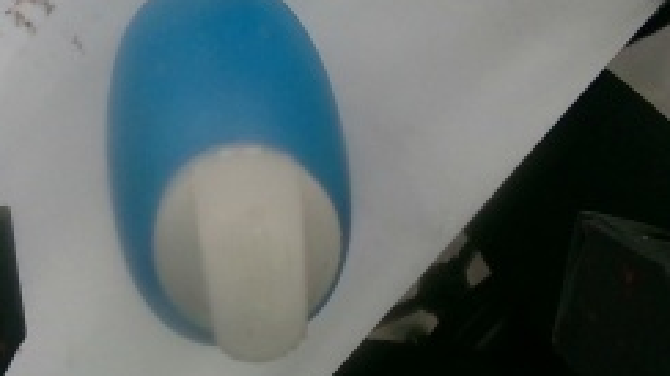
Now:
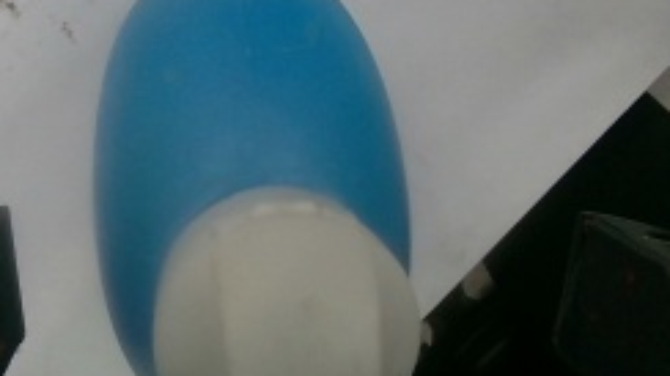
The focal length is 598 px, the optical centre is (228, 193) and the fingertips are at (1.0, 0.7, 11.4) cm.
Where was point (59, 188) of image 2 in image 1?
[74, 183]
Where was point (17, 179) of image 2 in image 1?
[38, 178]
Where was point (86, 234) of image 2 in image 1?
[104, 214]
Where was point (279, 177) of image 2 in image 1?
[241, 136]
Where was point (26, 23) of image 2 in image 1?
[41, 38]
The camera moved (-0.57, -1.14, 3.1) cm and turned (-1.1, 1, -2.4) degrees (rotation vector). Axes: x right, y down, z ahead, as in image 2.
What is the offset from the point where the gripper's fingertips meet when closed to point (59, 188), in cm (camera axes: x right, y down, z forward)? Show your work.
In image 1: (74, 183)
Lens distortion: small
Without the rotation = (74, 183) rotated by (1.1, -1, 2.4) degrees = (64, 165)
Parallax in y = 165 - 188 = -23 px
Pixels from centre = 165 - 193 = -28 px
Depth = (focal length * move down - pixels from centre * move ahead) / parallax = (598 * (-1.14) - (-28) * 3.1) / (-23) = (-681.72 - (-86.8)) / (-23) = -594.92 / (-23) = 25.9 cm
Right of the camera = (x - centre x) * depth / focal length = (59 - 228) * 25.9 / 598 = -7.3 cm
Down from the camera = (y - centre y) * depth / focal length = (188 - 193) * 25.9 / 598 = -0.2 cm
Offset = (right, down, depth) - fingertips = (-7.3, -0.2, 25.9) - (1.0, 0.7, 11.4) = (-8.3, -0.9, 14.5) cm
Between the fingers? no
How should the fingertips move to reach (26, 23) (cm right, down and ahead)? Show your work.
In image 1: (41, 38)
Lens distortion: small
Without the rotation = (41, 38) rotated by (1.1, -1, 2.4) degrees = (35, 17)
Parallax in x = 35 - 26 = 9 px, too small to triangulate
Estimated depth: about 23.6 cm
Right of the camera = (x - centre x) * depth / focal length = (26 - 228) * 23.6 / 598 = -8.0 cm
Down from the camera = (y - centre y) * depth / focal length = (23 - 193) * 23.6 / 598 = -6.7 cm
Offset = (right, down, depth) - fingertips = (-8.0, -6.7, 23.6) - (1.0, 0.7, 11.4) = (-9.0, -7.4, 12.2) cm
Between the fingers? no
